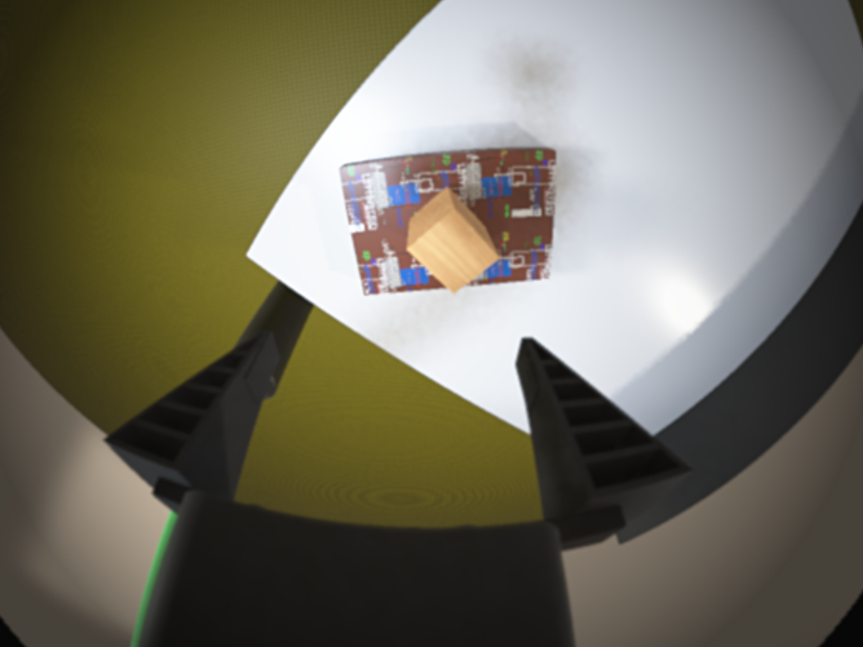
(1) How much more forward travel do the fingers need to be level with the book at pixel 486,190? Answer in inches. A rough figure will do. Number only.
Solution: 8
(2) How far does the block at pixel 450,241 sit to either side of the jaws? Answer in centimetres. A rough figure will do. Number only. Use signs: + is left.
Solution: -3
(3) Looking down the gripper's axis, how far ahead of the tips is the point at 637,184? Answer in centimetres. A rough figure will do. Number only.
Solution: 24
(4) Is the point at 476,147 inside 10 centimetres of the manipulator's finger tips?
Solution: no
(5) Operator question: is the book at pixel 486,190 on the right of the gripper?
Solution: yes
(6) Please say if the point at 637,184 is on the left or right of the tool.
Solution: right
